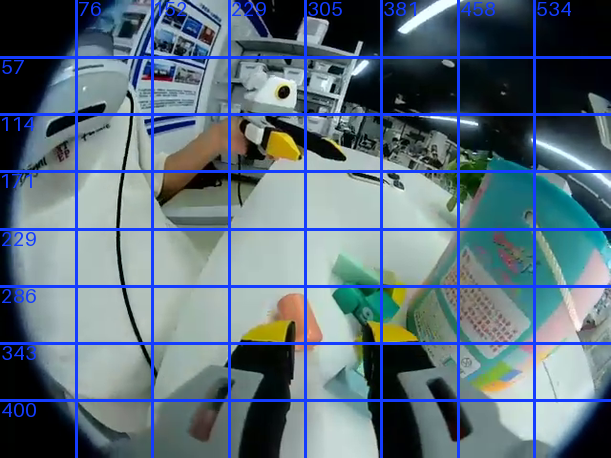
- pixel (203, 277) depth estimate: 7.3 inches
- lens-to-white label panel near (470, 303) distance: 4.7 inches
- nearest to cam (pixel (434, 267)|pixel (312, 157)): pixel (434, 267)
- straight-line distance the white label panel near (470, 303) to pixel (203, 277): 10.0 inches
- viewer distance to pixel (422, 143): 204.4 inches
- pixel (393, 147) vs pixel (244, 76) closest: pixel (244, 76)
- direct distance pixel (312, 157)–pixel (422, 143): 233.0 inches
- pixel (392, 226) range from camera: 16.7 inches
